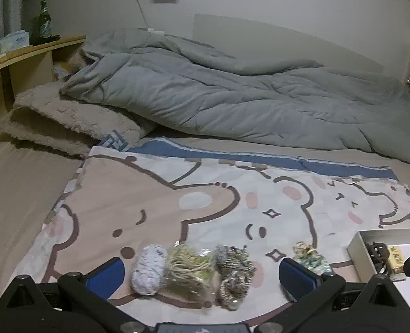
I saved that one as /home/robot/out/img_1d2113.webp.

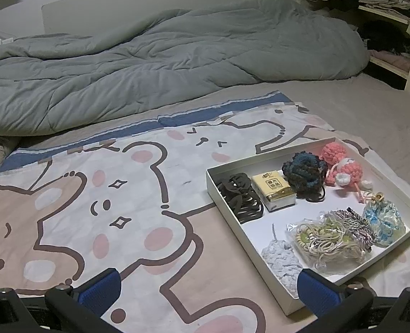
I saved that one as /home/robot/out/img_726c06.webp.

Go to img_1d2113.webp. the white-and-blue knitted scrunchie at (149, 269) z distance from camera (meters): 0.295
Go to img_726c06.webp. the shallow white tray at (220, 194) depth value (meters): 0.416
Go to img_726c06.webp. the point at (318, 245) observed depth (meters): 0.343
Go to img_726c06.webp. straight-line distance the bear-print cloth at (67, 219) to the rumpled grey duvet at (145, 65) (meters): 0.599
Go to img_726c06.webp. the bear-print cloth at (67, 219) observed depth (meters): 0.441
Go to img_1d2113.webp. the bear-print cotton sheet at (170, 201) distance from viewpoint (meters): 0.462
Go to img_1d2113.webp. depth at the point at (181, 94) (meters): 0.682
